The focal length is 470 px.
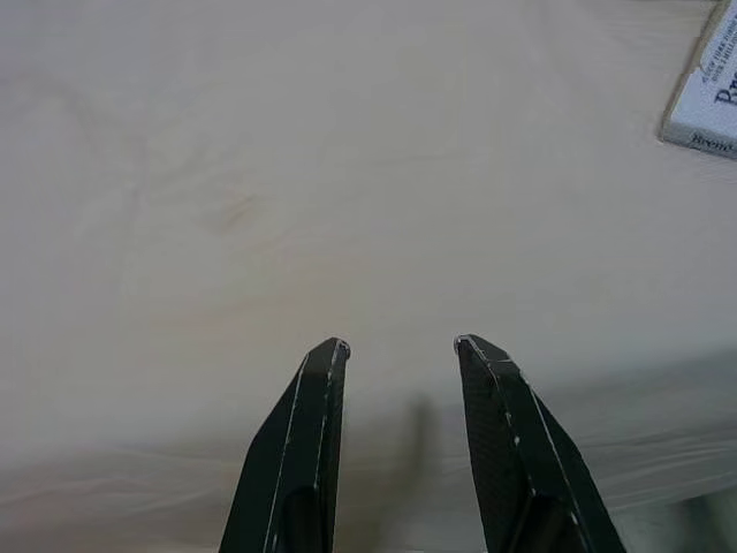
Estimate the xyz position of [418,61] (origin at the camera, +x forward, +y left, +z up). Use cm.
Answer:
(31.3, -3.2, 14.2)

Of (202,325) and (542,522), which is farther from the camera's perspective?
(202,325)

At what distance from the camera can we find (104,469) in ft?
0.705

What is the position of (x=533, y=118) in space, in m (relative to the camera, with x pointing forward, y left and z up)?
(0.272, -0.095, 0.091)

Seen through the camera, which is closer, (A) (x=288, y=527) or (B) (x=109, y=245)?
(A) (x=288, y=527)

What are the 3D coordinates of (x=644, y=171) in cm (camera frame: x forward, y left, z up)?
(24.3, -14.2, 5.4)

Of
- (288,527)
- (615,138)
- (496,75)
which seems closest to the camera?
(288,527)

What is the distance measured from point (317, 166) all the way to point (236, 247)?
0.217 feet

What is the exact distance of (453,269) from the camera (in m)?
0.220

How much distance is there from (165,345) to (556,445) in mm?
187

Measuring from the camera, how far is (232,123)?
295mm

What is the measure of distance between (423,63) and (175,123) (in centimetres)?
16.5

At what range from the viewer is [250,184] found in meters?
0.264

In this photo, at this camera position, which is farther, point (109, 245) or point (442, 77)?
point (442, 77)

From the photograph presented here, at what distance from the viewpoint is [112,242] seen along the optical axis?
0.818 feet

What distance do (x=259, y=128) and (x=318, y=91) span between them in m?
0.047

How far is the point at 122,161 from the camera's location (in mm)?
284

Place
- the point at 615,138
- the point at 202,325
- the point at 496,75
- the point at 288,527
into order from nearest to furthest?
the point at 288,527 < the point at 202,325 < the point at 615,138 < the point at 496,75

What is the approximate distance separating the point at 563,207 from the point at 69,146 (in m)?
0.295

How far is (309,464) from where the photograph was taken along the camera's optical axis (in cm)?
7.0

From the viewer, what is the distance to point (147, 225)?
0.834ft

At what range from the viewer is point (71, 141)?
0.300 metres

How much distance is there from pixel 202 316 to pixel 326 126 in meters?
0.137
